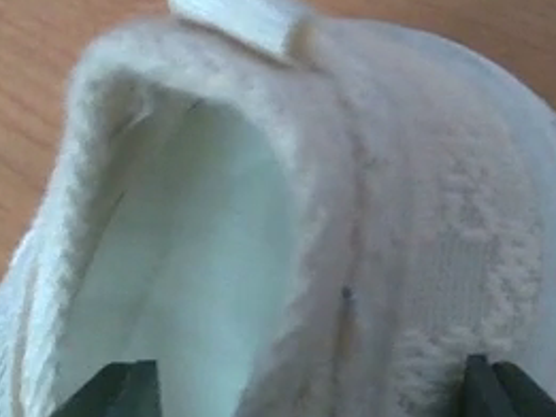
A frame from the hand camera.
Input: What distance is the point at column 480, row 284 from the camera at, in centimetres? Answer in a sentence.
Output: In this image, the depth of the point at column 480, row 284 is roughly 9.5 cm.
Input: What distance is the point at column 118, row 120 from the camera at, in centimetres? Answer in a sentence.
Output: In this image, the depth of the point at column 118, row 120 is roughly 9.0 cm.
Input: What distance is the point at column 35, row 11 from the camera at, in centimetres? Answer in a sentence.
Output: In this image, the depth of the point at column 35, row 11 is roughly 19.9 cm.
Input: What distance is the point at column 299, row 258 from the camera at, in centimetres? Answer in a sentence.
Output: In this image, the depth of the point at column 299, row 258 is roughly 7.6 cm.
